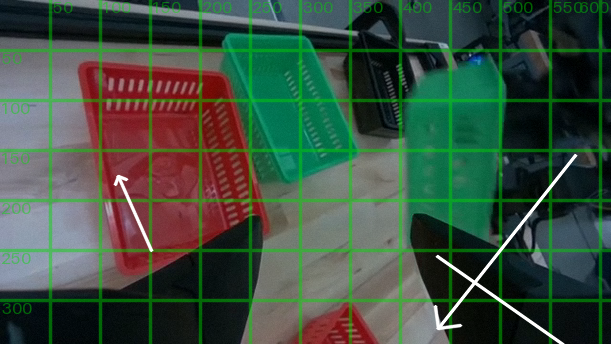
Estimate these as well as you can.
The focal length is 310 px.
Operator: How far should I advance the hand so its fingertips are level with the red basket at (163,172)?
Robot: Roughly 0.16 m.
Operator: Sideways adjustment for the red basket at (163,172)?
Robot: About 0.14 m to the left.
